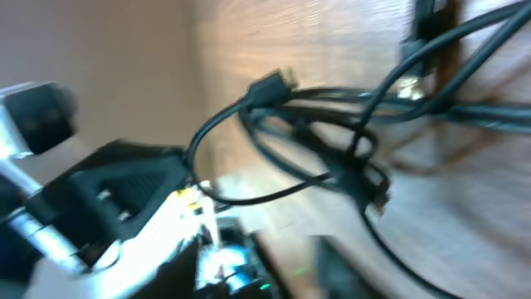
Query: Determine the axial distance between the fingertips and the plug located at 270,87. Tell me briefly.
Result: I'd say 8.3 centimetres.
Query: For the plug located at 270,87, give the up-or-down offset from the gripper's boresight in the wrist image. Tell me briefly.
Result: Move 3.9 centimetres up.
